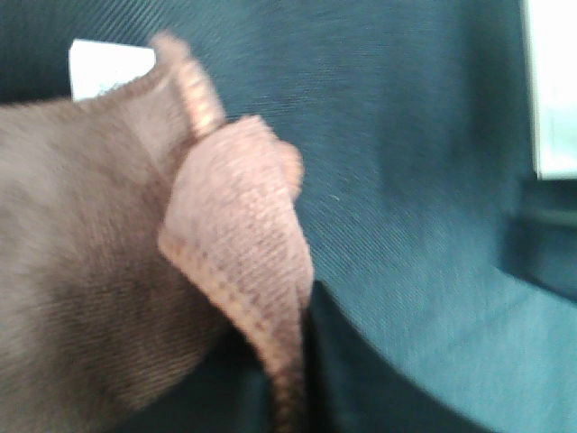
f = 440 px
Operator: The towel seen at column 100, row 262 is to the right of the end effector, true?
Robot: No.
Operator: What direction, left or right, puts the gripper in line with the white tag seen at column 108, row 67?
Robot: Left.
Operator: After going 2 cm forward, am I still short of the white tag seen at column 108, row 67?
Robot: Yes.
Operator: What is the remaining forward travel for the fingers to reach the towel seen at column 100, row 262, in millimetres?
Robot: ~21 mm.
